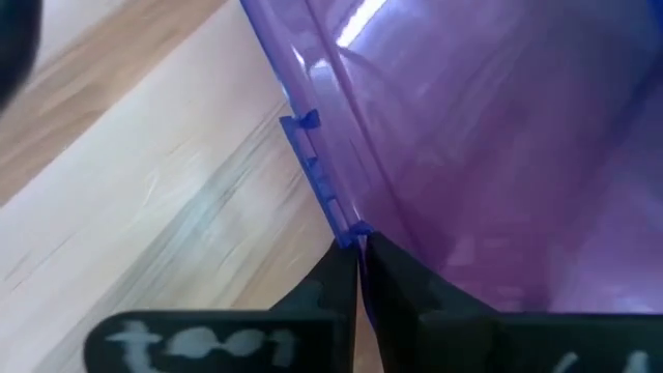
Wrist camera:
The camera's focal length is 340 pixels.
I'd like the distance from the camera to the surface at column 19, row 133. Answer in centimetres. 11.2 cm.
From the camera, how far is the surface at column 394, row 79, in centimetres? 13.7 cm.
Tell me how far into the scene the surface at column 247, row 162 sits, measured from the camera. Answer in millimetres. 122 mm.
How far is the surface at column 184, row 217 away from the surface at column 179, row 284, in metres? 0.022 m.
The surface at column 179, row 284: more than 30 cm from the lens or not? Nope.
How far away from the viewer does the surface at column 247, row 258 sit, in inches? 4.5 in.
